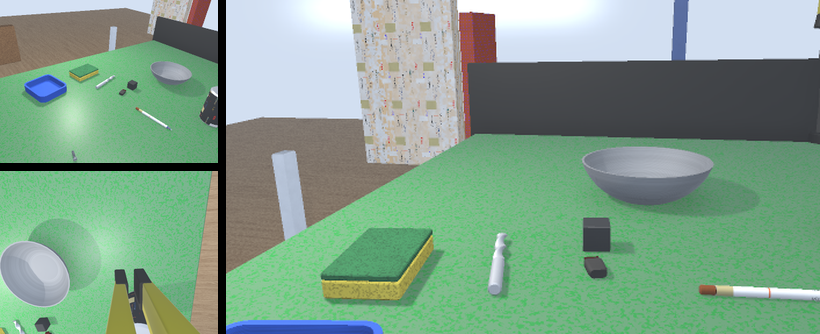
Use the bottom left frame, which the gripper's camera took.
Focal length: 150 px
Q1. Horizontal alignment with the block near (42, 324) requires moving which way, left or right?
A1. Left.

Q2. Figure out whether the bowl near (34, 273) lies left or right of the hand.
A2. Left.

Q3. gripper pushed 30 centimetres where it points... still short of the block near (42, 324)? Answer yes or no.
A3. No.

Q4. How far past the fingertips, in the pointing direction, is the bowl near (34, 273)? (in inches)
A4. 10.1 inches.

